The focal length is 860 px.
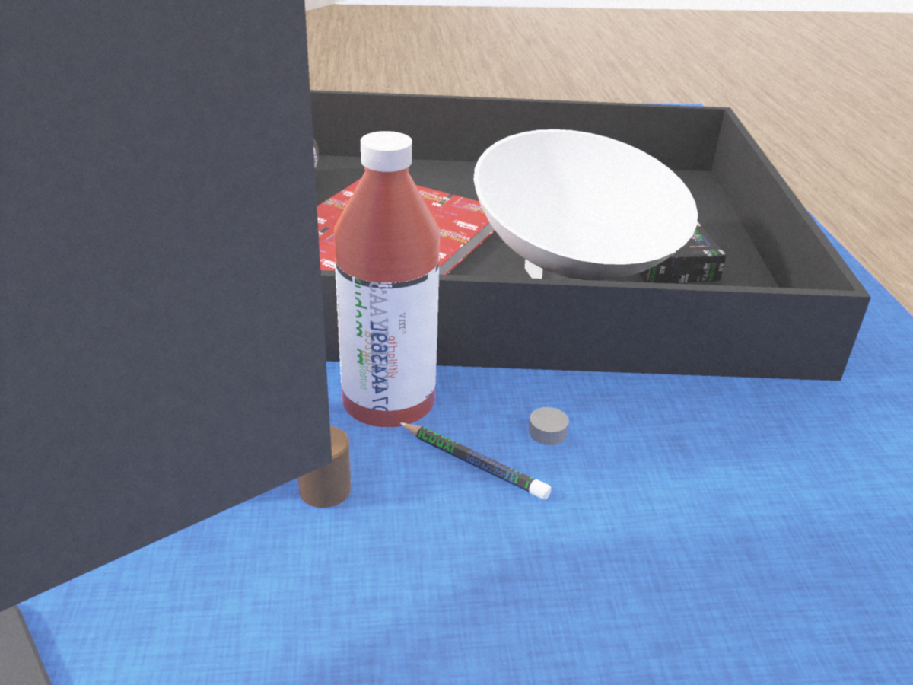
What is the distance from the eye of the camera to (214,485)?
0.398 meters

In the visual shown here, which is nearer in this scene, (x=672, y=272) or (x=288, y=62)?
(x=288, y=62)

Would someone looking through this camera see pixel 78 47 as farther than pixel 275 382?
No

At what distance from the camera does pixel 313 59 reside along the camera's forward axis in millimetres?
3960

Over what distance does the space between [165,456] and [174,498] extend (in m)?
0.026

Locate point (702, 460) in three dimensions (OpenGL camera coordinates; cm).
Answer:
(16.4, -7.9, -57.1)

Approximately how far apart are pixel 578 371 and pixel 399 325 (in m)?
0.172

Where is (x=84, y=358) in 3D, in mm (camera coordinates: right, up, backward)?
(-142, -6, -327)

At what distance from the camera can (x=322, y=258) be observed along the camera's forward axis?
741 millimetres

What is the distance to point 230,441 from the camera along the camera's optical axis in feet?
1.284

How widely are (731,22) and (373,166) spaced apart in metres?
4.933

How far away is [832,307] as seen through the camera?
2.018 feet

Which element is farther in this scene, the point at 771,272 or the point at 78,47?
the point at 771,272

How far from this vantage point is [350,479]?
20.79 inches

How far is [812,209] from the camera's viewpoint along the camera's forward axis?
2.810 meters

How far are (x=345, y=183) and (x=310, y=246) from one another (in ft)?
1.839

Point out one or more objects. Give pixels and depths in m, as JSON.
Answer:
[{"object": "cap", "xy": [548, 426], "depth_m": 0.576}, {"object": "bowl", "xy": [583, 203], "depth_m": 0.762}]

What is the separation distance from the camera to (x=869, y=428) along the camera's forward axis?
60.6cm
